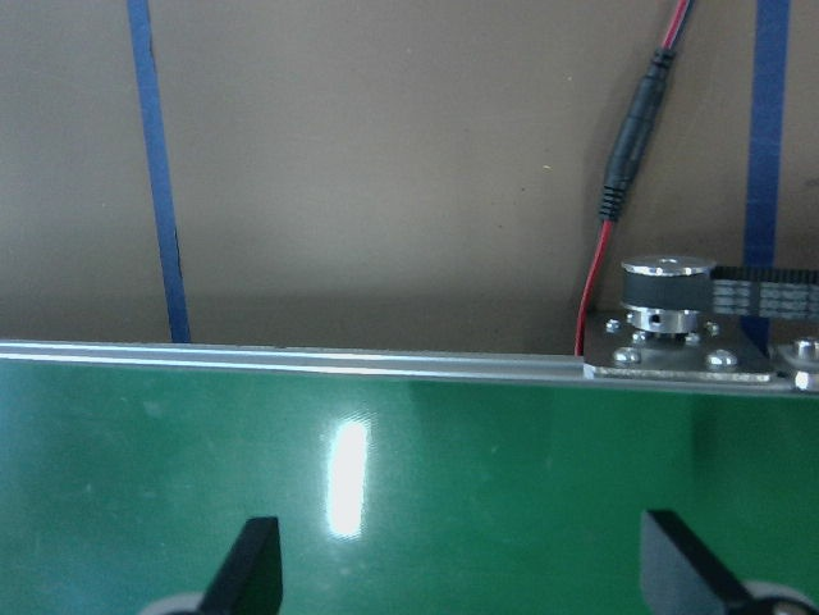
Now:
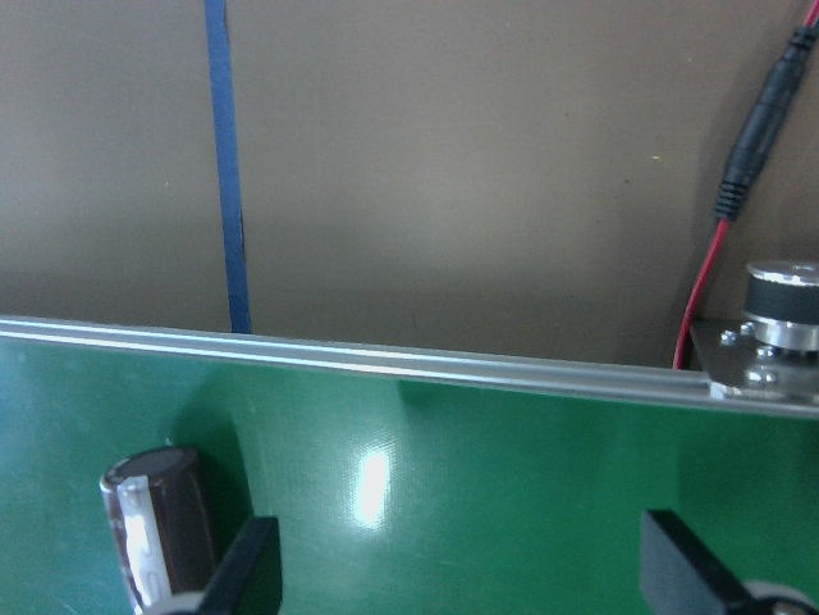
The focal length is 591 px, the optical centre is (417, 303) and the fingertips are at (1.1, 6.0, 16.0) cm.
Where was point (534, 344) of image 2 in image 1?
[452, 340]
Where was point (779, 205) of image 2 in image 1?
[656, 205]
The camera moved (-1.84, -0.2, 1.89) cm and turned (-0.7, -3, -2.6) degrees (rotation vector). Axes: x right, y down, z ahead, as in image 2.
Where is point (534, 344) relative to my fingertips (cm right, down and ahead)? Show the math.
Match in image 1: (452, 340)
Lens distortion: small
With the camera's turn undone = (452, 340) rotated by (0.7, 3, 2.6) degrees = (482, 335)
Disparity in x = 482 − 534 = -52 px
Pixels from centre = 482 − 417 = 65 px
Depth = (focal length × move right − pixels from centre × move ahead) / disparity = (591 × (-1.84) − 65 × 1.89) / (-52) = (-1087.44 − 122.85) / (-52) = -1210.29 / (-52) = 23.3 cm
Right of the camera = (x − centre x) × depth / focal length = (534 − 417) × 23.3 / 591 = 4.6 cm
Down from the camera = (y − centre y) × depth / focal length = (344 − 303) × 23.3 / 591 = 1.6 cm
Offset = (right, down, depth) − fingertips = (4.6, 1.6, 23.3) − (1.1, 6.0, 16.0) = (3.5, -4.4, 7.3) cm
Between the fingers? no
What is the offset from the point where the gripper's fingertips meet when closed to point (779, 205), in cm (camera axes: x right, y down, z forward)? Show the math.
Match in image 1: (656, 205)
Lens distortion: small
With the camera's turn undone = (656, 205) rotated by (0.7, 3, 2.6) degrees = (698, 207)
Disparity in x = 698 − 779 = -81 px
Pixels from centre = 698 − 417 = 281 px
Depth = (focal length × move right − pixels from centre × move ahead) / disparity = (591 × (-1.84) − 281 × 1.89) / (-81) = (-1087.44 − 531.09) / (-81) = -1618.53 / (-81) = 20.0 cm
Right of the camera = (x − centre x) × depth / focal length = (779 − 417) × 20.0 / 591 = 12.3 cm
Down from the camera = (y − centre y) × depth / focal length = (205 − 303) × 20.0 / 591 = -3.3 cm
Offset = (right, down, depth) − fingertips = (12.3, -3.3, 20.0) − (1.1, 6.0, 16.0) = (11.2, -9.3, 4.0) cm
Between the fingers? no
